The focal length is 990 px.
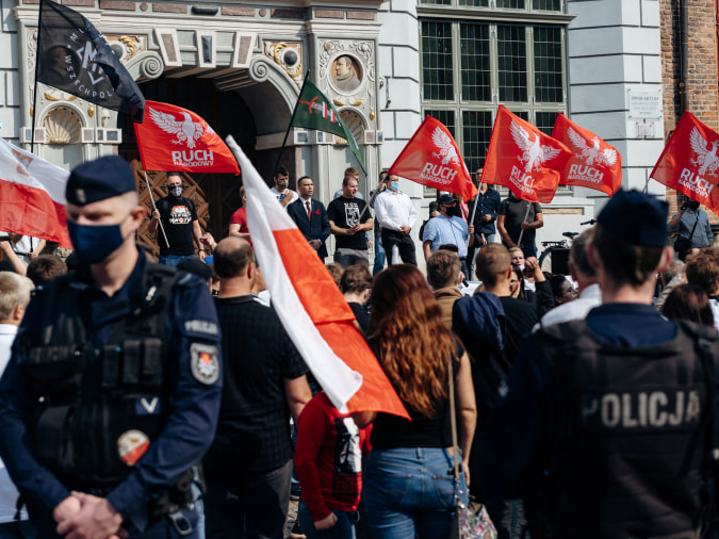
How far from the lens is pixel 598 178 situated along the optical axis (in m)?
13.1

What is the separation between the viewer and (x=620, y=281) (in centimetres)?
284

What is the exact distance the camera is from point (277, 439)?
4.59 metres

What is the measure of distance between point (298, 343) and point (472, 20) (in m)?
15.0

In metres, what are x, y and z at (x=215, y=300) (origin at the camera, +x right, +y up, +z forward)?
(-0.69, -0.15, 4.76)

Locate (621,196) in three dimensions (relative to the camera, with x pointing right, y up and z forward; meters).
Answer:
(0.75, 0.21, 2.86)

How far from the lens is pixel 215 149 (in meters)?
10.5

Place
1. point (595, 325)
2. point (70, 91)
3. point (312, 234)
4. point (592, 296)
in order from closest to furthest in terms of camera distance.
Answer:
point (595, 325) → point (592, 296) → point (70, 91) → point (312, 234)

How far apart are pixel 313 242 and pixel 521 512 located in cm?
648

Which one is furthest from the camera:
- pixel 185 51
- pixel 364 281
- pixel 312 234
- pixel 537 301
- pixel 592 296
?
pixel 185 51

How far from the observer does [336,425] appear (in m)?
4.41

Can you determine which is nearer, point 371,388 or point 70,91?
point 371,388

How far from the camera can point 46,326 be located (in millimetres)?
3069

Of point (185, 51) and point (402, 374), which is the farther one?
point (185, 51)

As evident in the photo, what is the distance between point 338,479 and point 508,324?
1474 millimetres

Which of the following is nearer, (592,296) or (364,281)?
(592,296)

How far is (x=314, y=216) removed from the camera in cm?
1250

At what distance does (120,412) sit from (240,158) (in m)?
1.48

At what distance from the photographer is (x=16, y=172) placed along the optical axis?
824 centimetres

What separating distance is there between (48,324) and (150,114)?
769 cm

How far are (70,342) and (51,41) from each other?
22.9 feet

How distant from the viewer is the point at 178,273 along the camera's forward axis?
319 cm

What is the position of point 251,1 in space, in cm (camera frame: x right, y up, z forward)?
(-162, 402, 1489)
